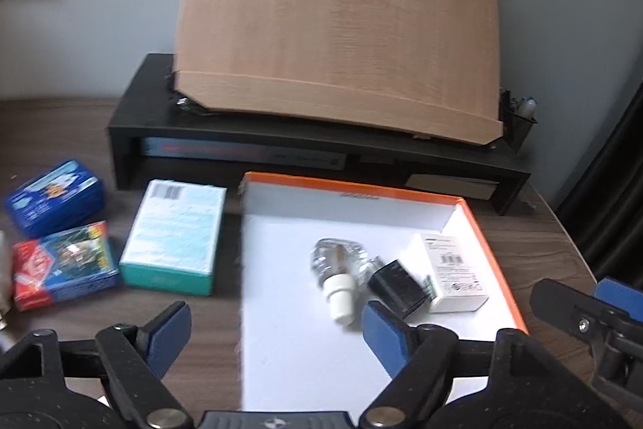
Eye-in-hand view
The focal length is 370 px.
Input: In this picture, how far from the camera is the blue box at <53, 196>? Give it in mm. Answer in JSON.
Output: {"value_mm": 285}
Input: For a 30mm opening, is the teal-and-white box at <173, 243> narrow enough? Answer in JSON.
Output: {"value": false}
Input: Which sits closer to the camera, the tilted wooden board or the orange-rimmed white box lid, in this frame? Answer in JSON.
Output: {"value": "orange-rimmed white box lid"}
